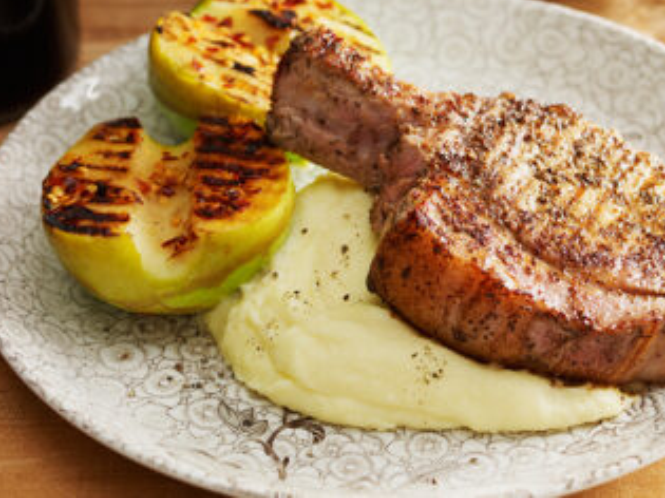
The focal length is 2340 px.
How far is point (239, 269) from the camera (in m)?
0.679
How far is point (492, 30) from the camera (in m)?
0.796
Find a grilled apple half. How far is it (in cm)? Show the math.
Pixel: (167, 212)
Opposite edges: (45, 228), (292, 197)
Size in the image = sqrt((292 - 45)^2 + (228 - 197)^2) = 249 px
True size: about 7.3 cm
Depth = focal length * true size / size in the image = 2340 * 7.3 / 249 = 68.6 cm
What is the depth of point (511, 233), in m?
0.666
